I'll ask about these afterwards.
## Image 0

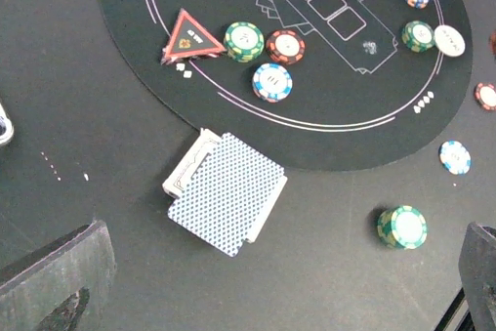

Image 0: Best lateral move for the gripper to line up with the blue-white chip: right.
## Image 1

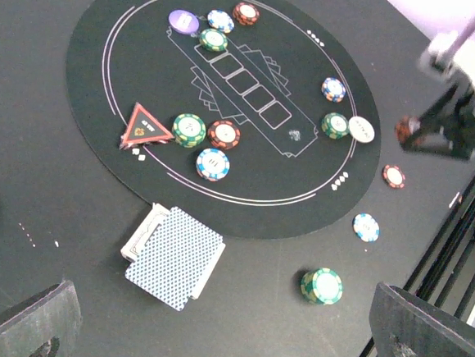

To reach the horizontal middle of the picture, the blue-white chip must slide left.
